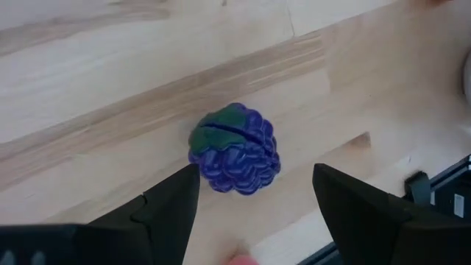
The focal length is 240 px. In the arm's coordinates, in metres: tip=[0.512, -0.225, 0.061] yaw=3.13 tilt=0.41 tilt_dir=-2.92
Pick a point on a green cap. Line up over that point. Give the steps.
Green cap: at (214, 138)
Going straight down, the gripper lands at: (247, 166)
Error right in the image ≈ -0.013 m
Error up in the image ≈ 0.013 m
Image right, in the arm's axes = (cos(yaw), sin(yaw)) = (cos(3.13), sin(3.13)) = (-1.000, 0.012)
Image up, in the arm's axes = (-sin(yaw), cos(yaw)) = (-0.012, -1.000)
Move = error right × image right + error up × image up = -0.013 × (-1.000, 0.012) + 0.013 × (-0.012, -1.000) = (0.013, -0.013) m
New position = tip + move = (0.512, -0.225) + (0.013, -0.013) = (0.525, -0.238) m
Length of the move = √(0.013² + (-0.013)²) = 0.018 m
Already lined up (within 0.02 m)? 0.018 < 0.02, so yes
